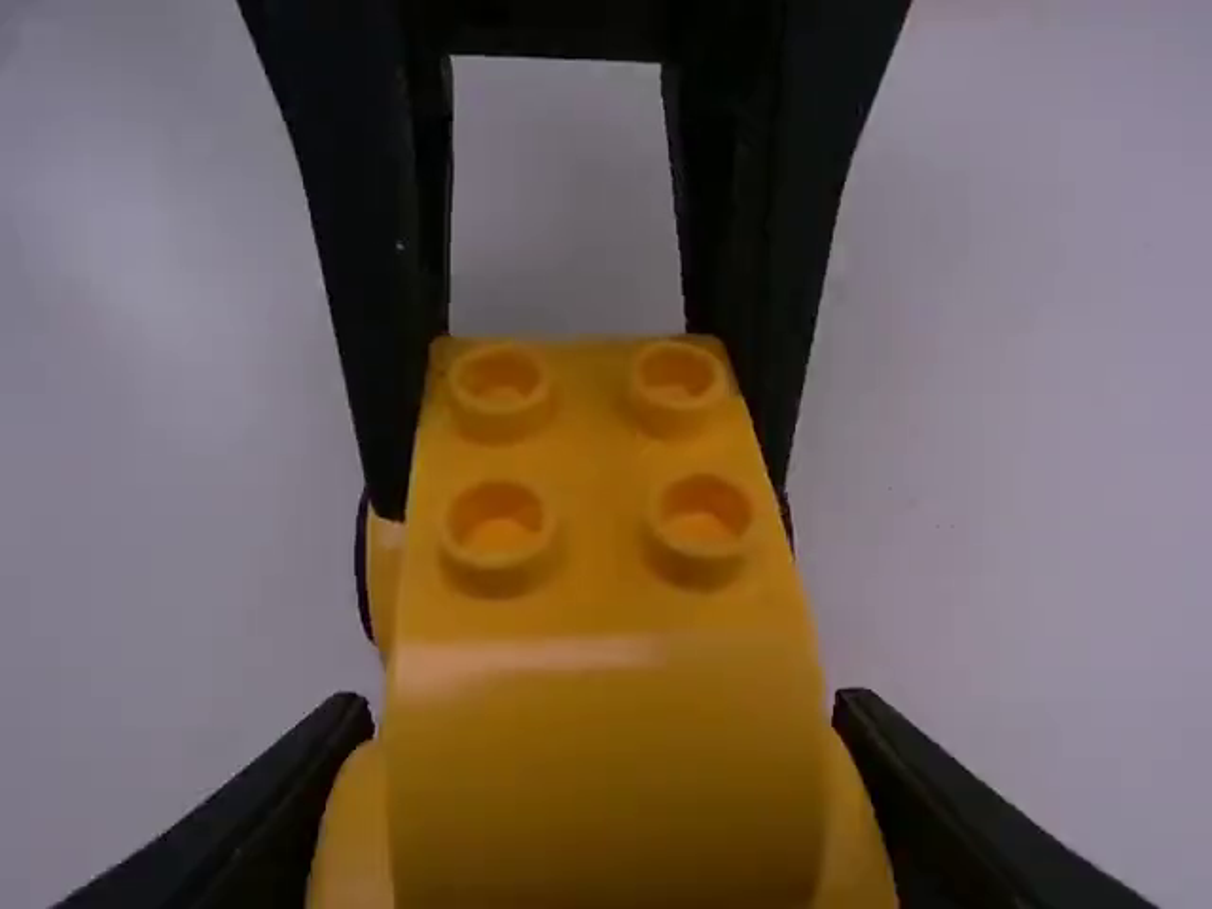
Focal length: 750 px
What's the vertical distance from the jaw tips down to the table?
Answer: 0.7 inches
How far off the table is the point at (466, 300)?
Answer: 0.0 inches
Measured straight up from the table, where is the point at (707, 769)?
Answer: 2.0 inches
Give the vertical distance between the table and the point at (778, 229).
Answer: 2.8 inches
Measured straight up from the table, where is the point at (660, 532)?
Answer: 2.3 inches
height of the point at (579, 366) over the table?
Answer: 2.3 inches
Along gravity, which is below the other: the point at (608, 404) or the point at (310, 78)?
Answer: The point at (608, 404)
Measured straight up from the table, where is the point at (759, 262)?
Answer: 2.7 inches
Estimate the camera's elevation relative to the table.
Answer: 4.4 inches
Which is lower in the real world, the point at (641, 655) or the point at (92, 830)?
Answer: The point at (92, 830)
